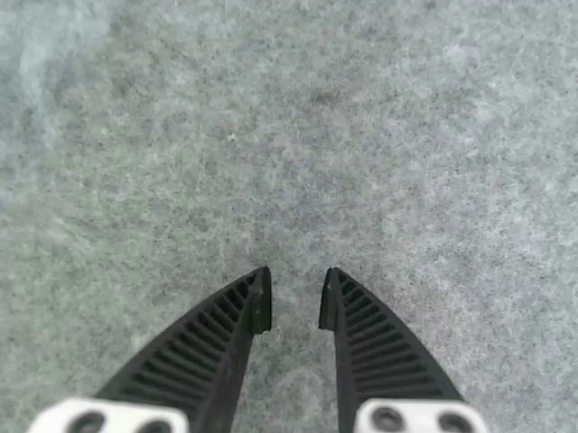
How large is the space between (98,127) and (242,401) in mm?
99

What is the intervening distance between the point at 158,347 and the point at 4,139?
8.8cm

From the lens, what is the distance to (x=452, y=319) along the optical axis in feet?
0.472

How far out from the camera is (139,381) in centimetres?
8.3

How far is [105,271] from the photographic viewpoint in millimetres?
128

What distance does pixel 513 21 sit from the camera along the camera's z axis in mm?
159

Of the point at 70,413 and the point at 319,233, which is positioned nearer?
the point at 70,413

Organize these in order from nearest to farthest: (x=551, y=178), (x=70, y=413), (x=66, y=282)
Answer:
1. (x=70, y=413)
2. (x=66, y=282)
3. (x=551, y=178)

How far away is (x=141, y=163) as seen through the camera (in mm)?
132

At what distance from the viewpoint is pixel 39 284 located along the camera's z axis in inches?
4.91

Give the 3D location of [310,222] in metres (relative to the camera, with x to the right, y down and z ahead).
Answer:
(0.004, 0.002, 0.139)

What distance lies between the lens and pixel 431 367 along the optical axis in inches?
3.45

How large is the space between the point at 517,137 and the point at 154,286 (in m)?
0.141

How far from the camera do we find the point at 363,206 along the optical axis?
143 mm

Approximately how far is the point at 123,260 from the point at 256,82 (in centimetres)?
7.3

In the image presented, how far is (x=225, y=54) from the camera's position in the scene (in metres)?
0.139

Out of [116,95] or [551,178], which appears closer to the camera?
[116,95]

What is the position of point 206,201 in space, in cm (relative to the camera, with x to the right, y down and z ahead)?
(-3.0, -0.5, 13.4)

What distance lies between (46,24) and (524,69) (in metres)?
0.170

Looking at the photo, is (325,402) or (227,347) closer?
(227,347)

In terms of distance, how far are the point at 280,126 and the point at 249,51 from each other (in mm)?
28

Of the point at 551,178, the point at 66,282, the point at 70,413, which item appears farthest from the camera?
the point at 551,178

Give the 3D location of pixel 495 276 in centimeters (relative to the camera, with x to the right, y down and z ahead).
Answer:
(7.1, 2.2, 14.8)
